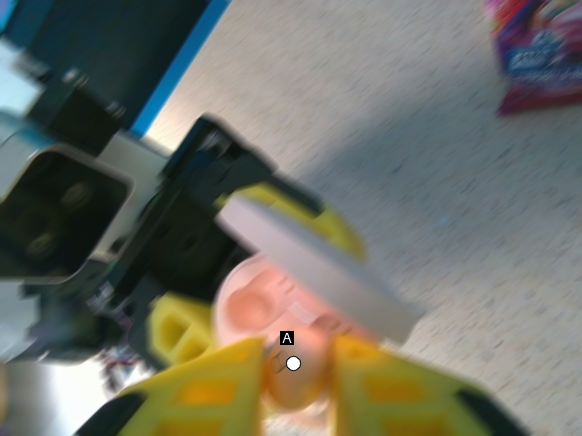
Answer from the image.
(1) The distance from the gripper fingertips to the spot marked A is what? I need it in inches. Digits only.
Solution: 0.4
